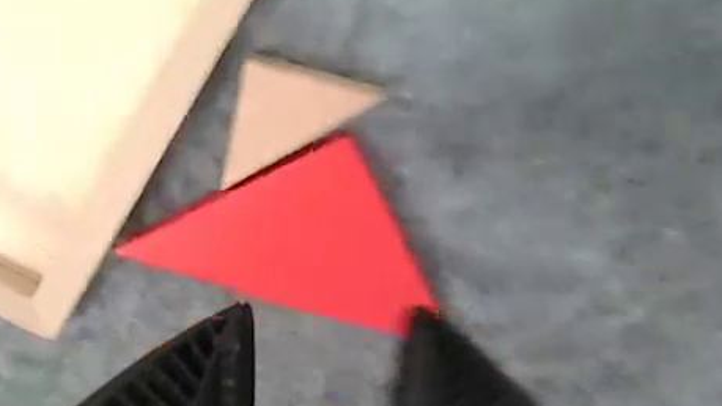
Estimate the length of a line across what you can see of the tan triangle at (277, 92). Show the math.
Real span ≈ 2.5 cm
Edge pixels: (258, 55), (305, 145)
Span in the image = √((305 − 258)² + (145 − 55)²) = 102 px
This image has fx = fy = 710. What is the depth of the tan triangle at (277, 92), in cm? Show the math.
Distance from the camera = focal length × real span ÷ span in the image = 710 × 2.5 ÷ 102 = 17.4 cm
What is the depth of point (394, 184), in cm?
18.9
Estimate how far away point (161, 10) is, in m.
0.169
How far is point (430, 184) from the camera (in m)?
0.189
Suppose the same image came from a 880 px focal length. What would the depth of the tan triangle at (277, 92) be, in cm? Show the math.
Distance from the camera = focal length × real span ÷ span in the image = 880 × 2.5 ÷ 102 = 21.6 cm
